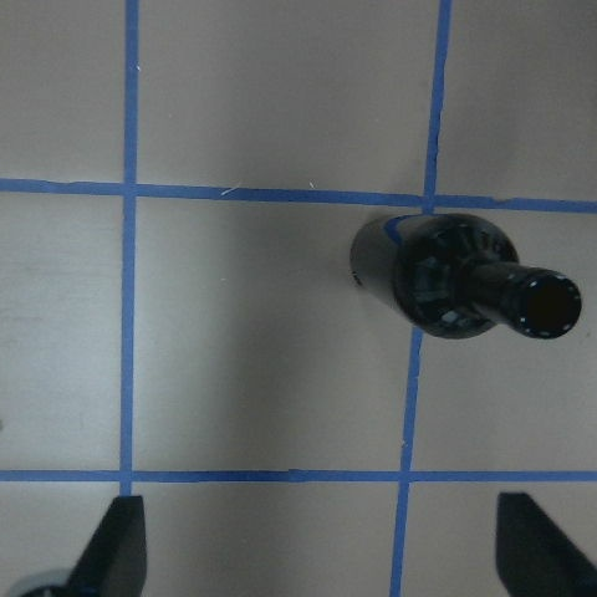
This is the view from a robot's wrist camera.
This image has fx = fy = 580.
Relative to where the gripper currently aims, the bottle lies 8.0 cm right and 5.8 cm up.
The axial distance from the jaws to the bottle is 14.6 cm.
